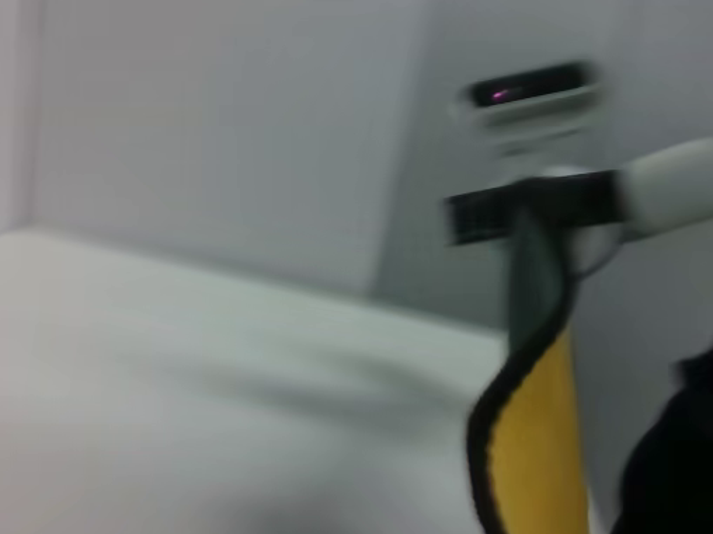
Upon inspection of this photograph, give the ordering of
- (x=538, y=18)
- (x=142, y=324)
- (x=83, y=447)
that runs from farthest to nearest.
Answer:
(x=538, y=18)
(x=142, y=324)
(x=83, y=447)

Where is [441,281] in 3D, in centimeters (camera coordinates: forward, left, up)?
(92.7, -9.2, -1.5)

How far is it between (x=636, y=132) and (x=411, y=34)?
0.948ft

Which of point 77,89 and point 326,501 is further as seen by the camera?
point 77,89

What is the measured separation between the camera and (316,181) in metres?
0.892

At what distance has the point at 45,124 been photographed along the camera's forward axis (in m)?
0.884

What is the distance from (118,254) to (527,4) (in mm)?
488

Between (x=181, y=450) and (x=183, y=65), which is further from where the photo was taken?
(x=183, y=65)

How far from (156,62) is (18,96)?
135mm

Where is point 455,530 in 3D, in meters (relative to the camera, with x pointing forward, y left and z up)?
(0.526, -0.061, -0.163)

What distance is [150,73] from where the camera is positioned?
0.865 meters

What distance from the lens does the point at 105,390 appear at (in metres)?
0.592

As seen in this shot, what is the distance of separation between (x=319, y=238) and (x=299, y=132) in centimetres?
11.6

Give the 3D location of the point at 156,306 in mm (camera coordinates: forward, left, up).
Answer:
(746, 175, -35)

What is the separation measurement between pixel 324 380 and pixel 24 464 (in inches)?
9.97

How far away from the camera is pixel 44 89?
87.2 centimetres

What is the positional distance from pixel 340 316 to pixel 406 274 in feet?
0.431

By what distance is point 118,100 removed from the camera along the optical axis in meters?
0.875

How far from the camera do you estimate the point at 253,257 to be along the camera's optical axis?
925 millimetres

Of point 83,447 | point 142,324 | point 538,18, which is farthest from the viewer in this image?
point 538,18

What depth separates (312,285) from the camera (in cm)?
93.2

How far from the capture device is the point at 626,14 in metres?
0.903
